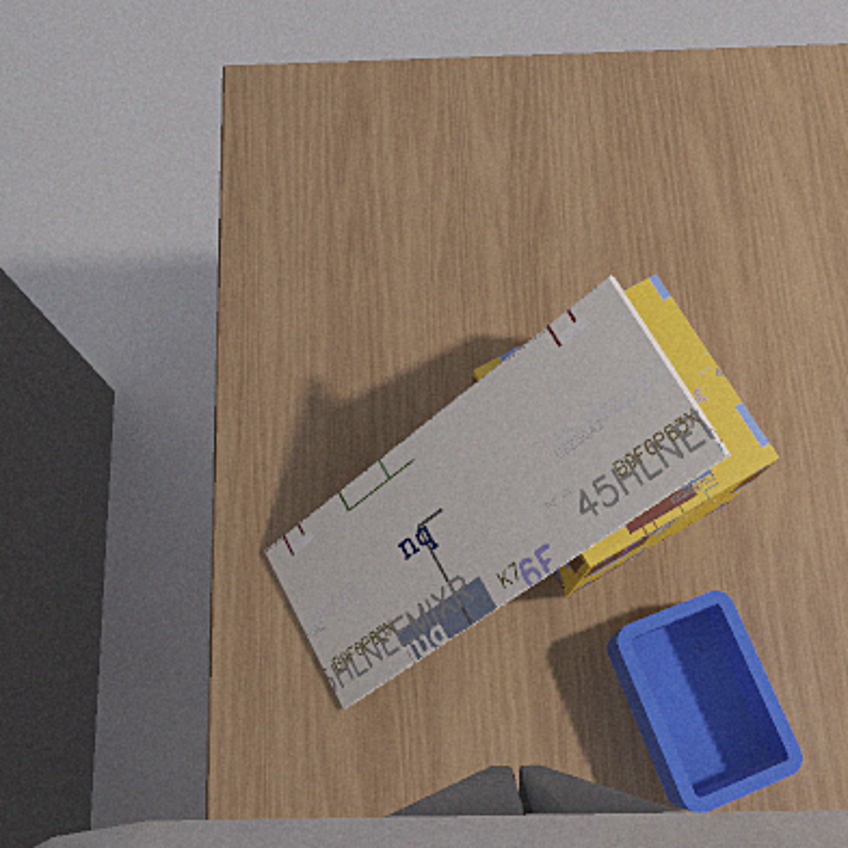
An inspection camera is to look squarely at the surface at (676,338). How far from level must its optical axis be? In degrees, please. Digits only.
90

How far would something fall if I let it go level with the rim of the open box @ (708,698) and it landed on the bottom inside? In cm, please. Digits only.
3.2

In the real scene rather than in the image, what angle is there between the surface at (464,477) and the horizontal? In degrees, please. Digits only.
39

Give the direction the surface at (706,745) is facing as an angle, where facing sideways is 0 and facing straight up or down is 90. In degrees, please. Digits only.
90

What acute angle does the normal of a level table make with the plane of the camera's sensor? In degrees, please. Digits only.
74

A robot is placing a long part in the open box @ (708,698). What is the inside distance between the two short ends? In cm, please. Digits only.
8.0

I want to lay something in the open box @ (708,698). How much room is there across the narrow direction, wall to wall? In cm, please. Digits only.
5.0

